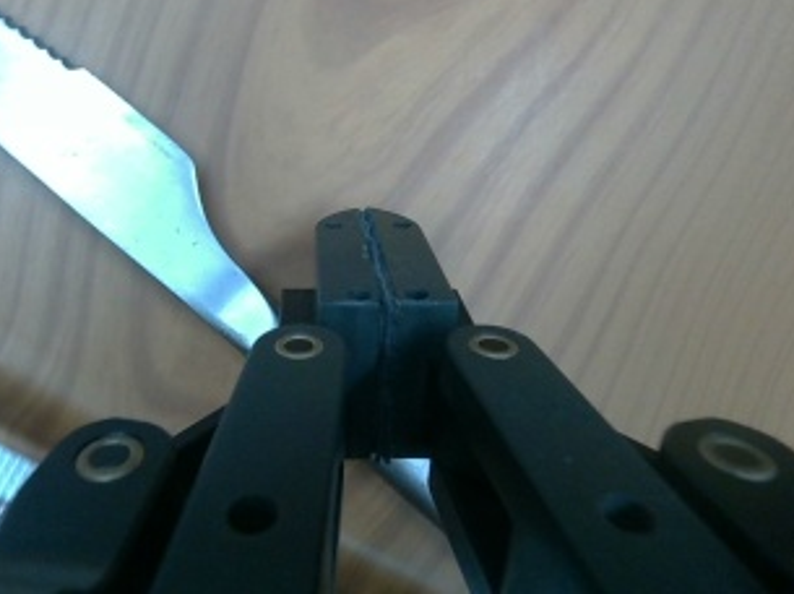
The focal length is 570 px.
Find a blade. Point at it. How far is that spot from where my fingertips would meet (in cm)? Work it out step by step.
Where the fingertips would meet: at (373, 291), depth ~ 11.2 cm
Blade: at (45, 108), depth ~ 10.4 cm
Ahead = object depth - fingertip depth = 10.4 - 11.2 = -0.8 cm
Right of the fingertips ~ -6.1 cm
Down from the fingertips ~ -3.4 cm
Distance = sqrt(ahead**2 + right**2 + down**2) = sqrt((-0.8)**2 + (-6.1)**2 + (-3.4)**2) = 7.0 cm
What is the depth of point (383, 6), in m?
0.113
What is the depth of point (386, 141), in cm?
11.3
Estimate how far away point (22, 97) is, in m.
0.104
